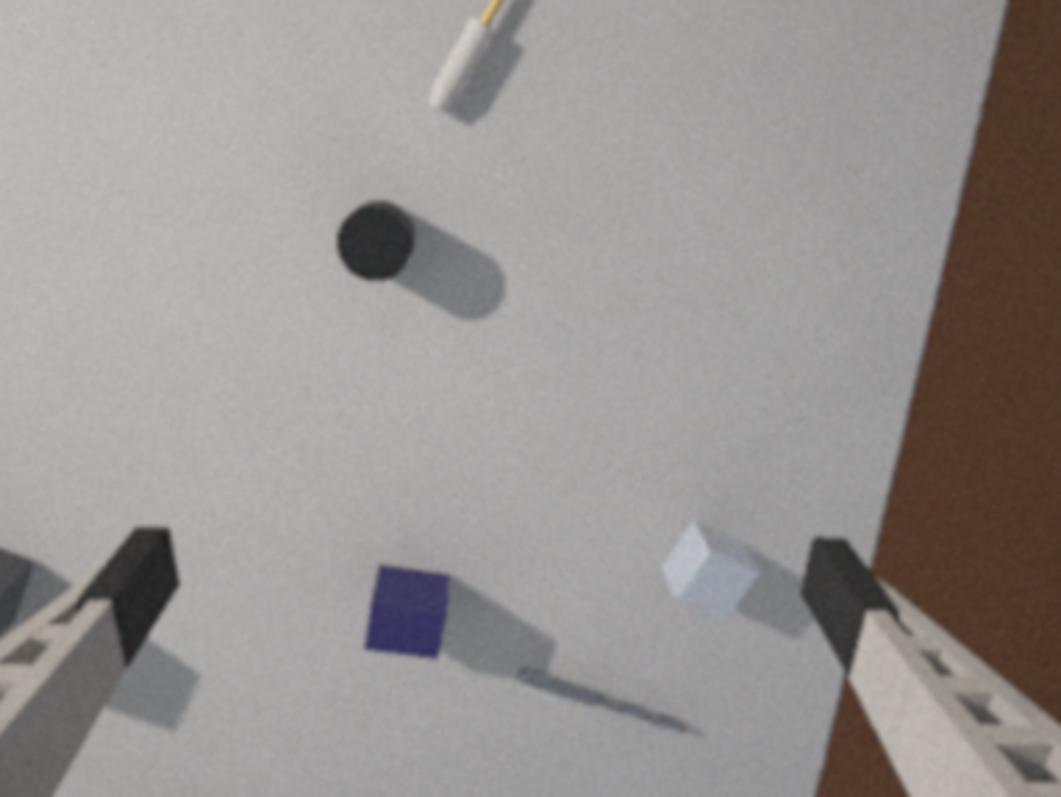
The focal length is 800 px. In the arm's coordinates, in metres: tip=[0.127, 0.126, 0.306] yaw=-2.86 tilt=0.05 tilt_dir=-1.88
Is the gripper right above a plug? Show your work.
Plug: pixel (468, 54)
Going straight down, the gripper lands at: (483, 290)
Gap right in the image ≈ -0.007 m
Gap up in the image ≈ 0.091 m
Image right, in the arm's axes = (cos(yaw), sin(yaw)) = (cos(-2.86), sin(-2.86)) = (-0.961, -0.278)
Image up, in the arm's axes = (-sin(yaw), cos(yaw)) = (0.278, -0.961)
Move = gap right * image right + gap up * image up = -0.007 * (-0.961, -0.278) + 0.091 * (0.278, -0.961) = (0.032, -0.086) m
Target = tip + move = (0.127, 0.126) + (0.032, -0.086) = (0.159, 0.040) m
Distance to move = sqrt(0.032^2 + (-0.086)^2) = 0.092 m
Lined up (within 0.02 m)? 0.092 >= 0.02, so no
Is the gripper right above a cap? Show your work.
Cap: pixel (376, 240)
Going straight down, the gripper lands at: (483, 290)
Gap right in the image ≈ -0.042 m
Gap up in the image ≈ 0.024 m
Image right, in the arm's axes = (cos(yaw), sin(yaw)) = (cos(-2.86), sin(-2.86)) = (-0.961, -0.278)
Image up, in the arm's axes = (-sin(yaw), cos(yaw)) = (0.278, -0.961)
Move = gap right * image right + gap up * image up = -0.042 * (-0.961, -0.278) + 0.024 * (0.278, -0.961) = (0.047, -0.011) m
Target = tip + move = (0.127, 0.126) + (0.047, -0.011) = (0.174, 0.115) m
Distance to move = sqrt(0.047^2 + (-0.011)^2) = 0.048 m
Lined up (within 0.02 m)? 0.048 >= 0.02, so no
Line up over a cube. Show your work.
Cube: pixel (709, 570)
Going straight down, the gripper lands at: (483, 290)
Gap right in the image ≈ 0.106 m
Gap up in the image ≈ -0.123 m
Image right, in the arm's axes = (cos(yaw), sin(yaw)) = (cos(-2.86), sin(-2.86)) = (-0.961, -0.278)
Image up, in the arm's axes = (-sin(yaw), cos(yaw)) = (0.278, -0.961)
Move = gap right * image right + gap up * image up = 0.106 * (-0.961, -0.278) + (-0.123) * (0.278, -0.961) = (-0.136, 0.089) m
Target = tip + move = (0.127, 0.126) + (-0.136, 0.089) = (-0.009, 0.215) m
Distance to move = sqrt((-0.136)^2 + 0.089^2) = 0.163 m
Lined up to begin with (within 0.02 m)? 0.163 >= 0.02, so no
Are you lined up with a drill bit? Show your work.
Drill bit: pixel (595, 698)
Going straight down, the gripper lands at: (483, 290)
Gap right in the image ≈ 0.061 m
Gap up in the image ≈ -0.215 m
Image right, in the arm's axes = (cos(yaw), sin(yaw)) = (cos(-2.86), sin(-2.86)) = (-0.961, -0.278)
Image up, in the arm's axes = (-sin(yaw), cos(yaw)) = (0.278, -0.961)
Move = gap right * image right + gap up * image up = 0.061 * (-0.961, -0.278) + (-0.215) * (0.278, -0.961) = (-0.118, 0.190) m
Target = tip + move = (0.127, 0.126) + (-0.118, 0.190) = (0.009, 0.316) m
Distance to move = sqrt((-0.118)^2 + 0.190^2) = 0.224 m
Lined up (within 0.02 m)? 0.224 >= 0.02, so no
